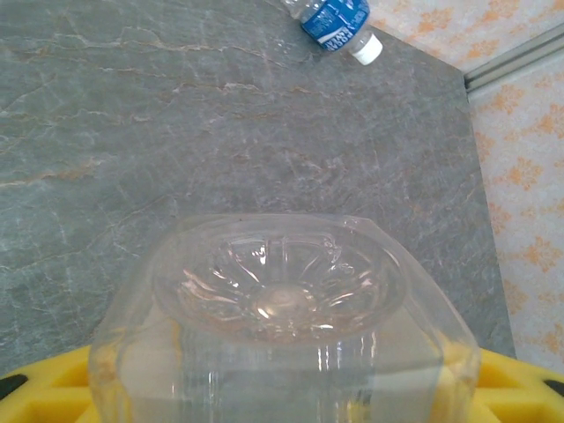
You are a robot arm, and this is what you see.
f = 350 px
What's the depth to pixel (353, 77) (cm)? Number only.

43

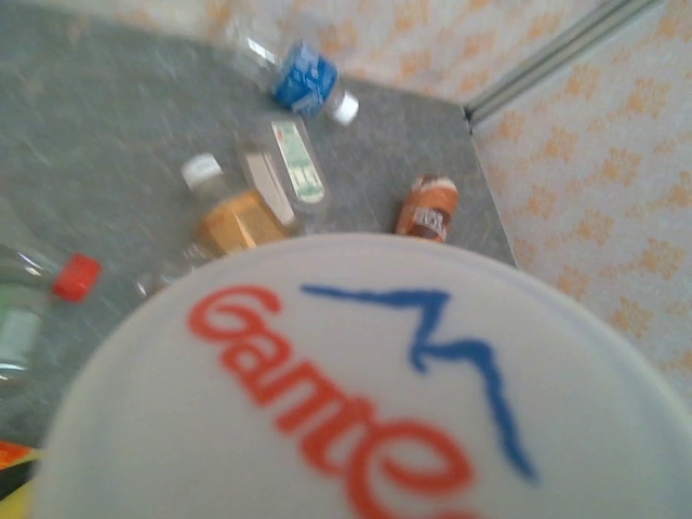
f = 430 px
What's the depth to pixel (70, 27) (cm)? Number only.

36

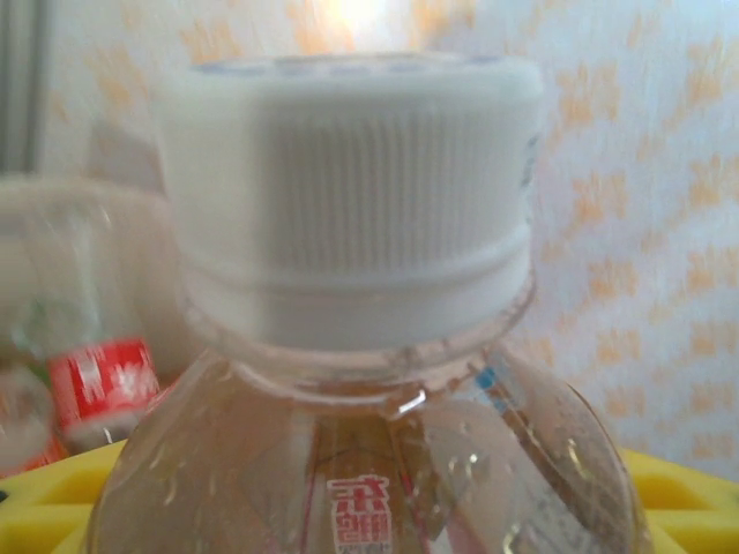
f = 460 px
What's the depth to pixel (94, 324) (cm)? Number only.

43

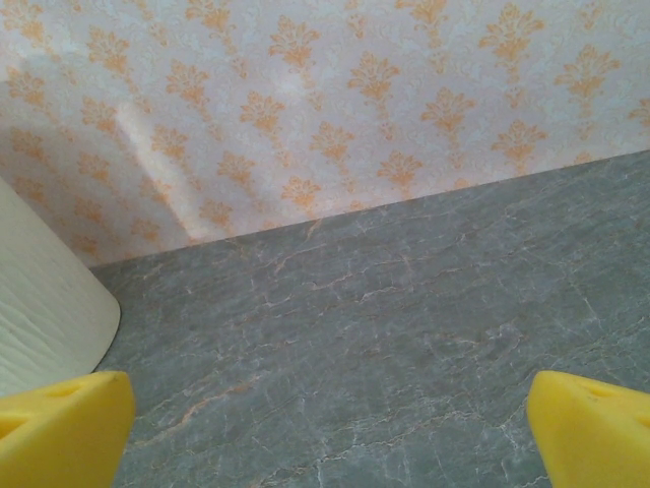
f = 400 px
What's the depth to pixel (178, 195) (cm)? Number only.

60

